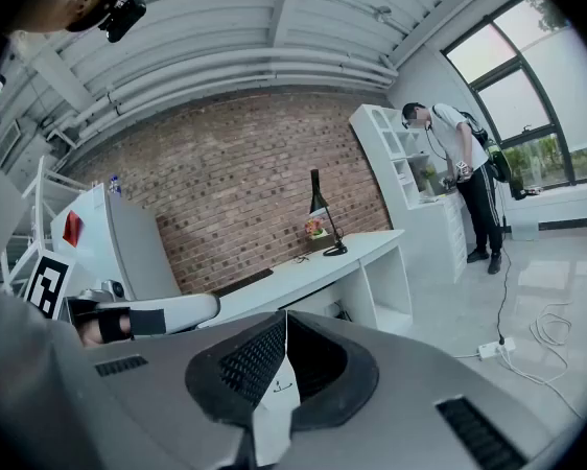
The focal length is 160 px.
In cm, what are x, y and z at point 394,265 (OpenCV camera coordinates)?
(69.4, 21.1, 97.4)

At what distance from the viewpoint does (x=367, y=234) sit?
1.140m

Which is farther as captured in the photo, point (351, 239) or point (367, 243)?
point (351, 239)

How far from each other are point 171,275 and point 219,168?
3.019 feet

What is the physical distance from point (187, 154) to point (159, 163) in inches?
10.35

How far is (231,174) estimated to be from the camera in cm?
118.7

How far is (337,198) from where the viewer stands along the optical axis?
1445 mm

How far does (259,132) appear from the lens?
126.7cm

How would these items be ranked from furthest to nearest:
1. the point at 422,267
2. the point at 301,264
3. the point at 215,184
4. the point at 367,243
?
the point at 422,267, the point at 215,184, the point at 301,264, the point at 367,243

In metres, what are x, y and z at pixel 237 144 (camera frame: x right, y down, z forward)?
(-0.479, -0.782, 1.209)

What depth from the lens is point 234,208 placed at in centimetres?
118.6

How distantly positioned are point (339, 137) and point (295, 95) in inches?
26.85

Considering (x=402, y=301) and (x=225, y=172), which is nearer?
(x=402, y=301)

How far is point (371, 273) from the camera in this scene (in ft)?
3.997

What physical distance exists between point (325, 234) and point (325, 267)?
44.9 cm

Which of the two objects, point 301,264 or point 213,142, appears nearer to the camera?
point 301,264

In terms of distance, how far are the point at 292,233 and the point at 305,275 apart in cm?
55.5

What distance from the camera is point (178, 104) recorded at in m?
1.056

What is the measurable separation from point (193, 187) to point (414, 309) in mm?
2102

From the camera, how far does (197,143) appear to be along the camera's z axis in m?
1.115

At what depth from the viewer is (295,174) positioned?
133.9 cm

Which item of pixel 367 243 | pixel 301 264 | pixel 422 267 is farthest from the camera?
pixel 422 267

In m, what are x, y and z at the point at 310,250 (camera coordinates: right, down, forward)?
(0.148, 0.130, 1.341)
